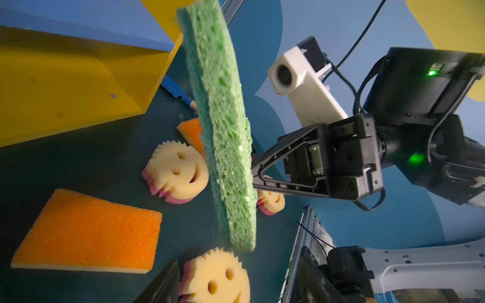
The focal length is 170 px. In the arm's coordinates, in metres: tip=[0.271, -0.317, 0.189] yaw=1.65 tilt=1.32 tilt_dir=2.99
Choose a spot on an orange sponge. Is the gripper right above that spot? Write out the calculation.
Orange sponge: at (90, 234)
Spot straight below the gripper: below the image
Offset right in the image ~ -0.069 m
Offset up in the image ~ 0.052 m
Image right, in the arm's axes = (cos(yaw), sin(yaw)) = (cos(1.65), sin(1.65)) = (-0.079, 0.997)
Image up, in the arm's axes = (-sin(yaw), cos(yaw)) = (-0.997, -0.079)
Move = offset right * image right + offset up * image up = -0.069 * (-0.079, 0.997) + 0.052 * (-0.997, -0.079) = (-0.046, -0.073) m
New position = tip + move = (0.271, -0.317) + (-0.046, -0.073) = (0.225, -0.390) m
Distance to move = sqrt((-0.046)**2 + (-0.073)**2) = 0.086 m
Lined up (within 0.02 m)? 0.086 >= 0.02, so no
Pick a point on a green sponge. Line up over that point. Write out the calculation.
Green sponge: at (211, 56)
Spot straight below the gripper: below the image
Offset right in the image ~ -0.062 m
Offset up in the image ~ 0.048 m
Image right, in the arm's axes = (cos(yaw), sin(yaw)) = (cos(1.65), sin(1.65)) = (-0.079, 0.997)
Image up, in the arm's axes = (-sin(yaw), cos(yaw)) = (-0.997, -0.079)
Move = offset right * image right + offset up * image up = -0.062 * (-0.079, 0.997) + 0.048 * (-0.997, -0.079) = (-0.043, -0.066) m
New position = tip + move = (0.271, -0.317) + (-0.043, -0.066) = (0.228, -0.383) m
Distance to move = sqrt((-0.043)**2 + (-0.066)**2) = 0.079 m
Lined up already (within 0.02 m)? 0.079 >= 0.02, so no
